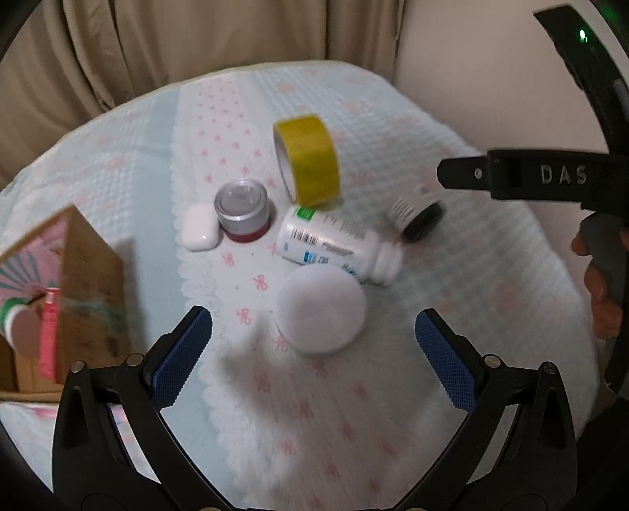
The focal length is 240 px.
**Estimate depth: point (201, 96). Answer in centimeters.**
About 40.8 cm.

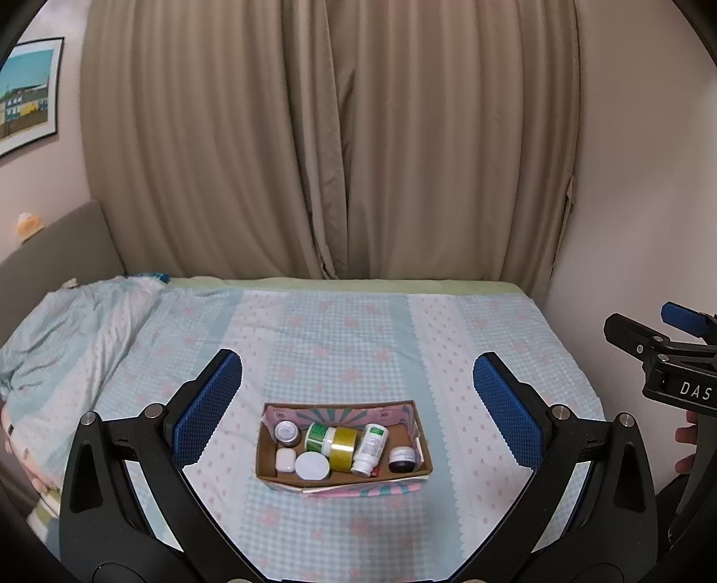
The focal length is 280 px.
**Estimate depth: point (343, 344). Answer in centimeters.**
About 77.8 cm.

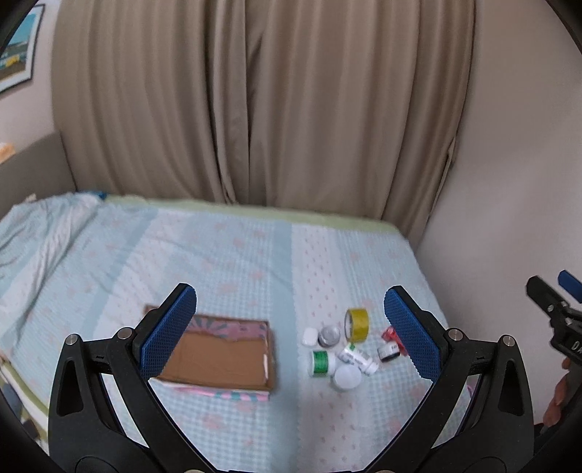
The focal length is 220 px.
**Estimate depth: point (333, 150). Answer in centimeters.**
About 83.7 cm.

